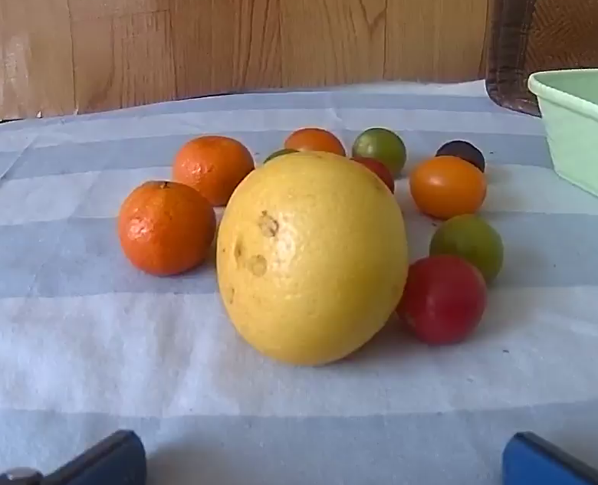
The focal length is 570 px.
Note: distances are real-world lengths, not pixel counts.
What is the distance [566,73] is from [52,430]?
336 mm

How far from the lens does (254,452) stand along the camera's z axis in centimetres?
15.1

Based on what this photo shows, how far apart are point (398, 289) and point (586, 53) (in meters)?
0.423

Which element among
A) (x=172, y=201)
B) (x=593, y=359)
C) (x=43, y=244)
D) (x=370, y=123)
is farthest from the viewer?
(x=370, y=123)

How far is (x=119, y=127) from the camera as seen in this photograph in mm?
403

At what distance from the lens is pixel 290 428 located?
0.521ft

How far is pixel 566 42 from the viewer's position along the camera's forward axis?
1.506 feet

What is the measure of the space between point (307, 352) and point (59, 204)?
0.610 ft

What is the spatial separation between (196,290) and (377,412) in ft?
0.291

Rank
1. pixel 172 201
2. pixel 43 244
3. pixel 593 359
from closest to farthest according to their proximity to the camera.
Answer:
pixel 593 359 < pixel 172 201 < pixel 43 244

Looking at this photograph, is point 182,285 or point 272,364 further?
point 182,285

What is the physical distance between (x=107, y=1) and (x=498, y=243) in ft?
1.265

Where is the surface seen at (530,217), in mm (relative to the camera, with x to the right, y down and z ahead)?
(112, -14, 262)

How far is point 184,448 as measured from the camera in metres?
0.153

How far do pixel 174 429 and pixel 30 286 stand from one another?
10.6cm

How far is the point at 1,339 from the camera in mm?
194

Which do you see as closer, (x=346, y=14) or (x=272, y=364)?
(x=272, y=364)

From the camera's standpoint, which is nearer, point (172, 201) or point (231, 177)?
point (172, 201)

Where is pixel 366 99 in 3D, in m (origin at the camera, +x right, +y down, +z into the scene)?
(0.053, -0.116, 0.450)

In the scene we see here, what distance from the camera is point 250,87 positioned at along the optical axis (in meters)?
0.484

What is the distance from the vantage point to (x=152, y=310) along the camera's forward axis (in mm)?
206

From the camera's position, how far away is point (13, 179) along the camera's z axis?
0.321 meters

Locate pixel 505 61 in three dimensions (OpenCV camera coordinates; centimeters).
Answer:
(18.2, -16.7, 47.4)
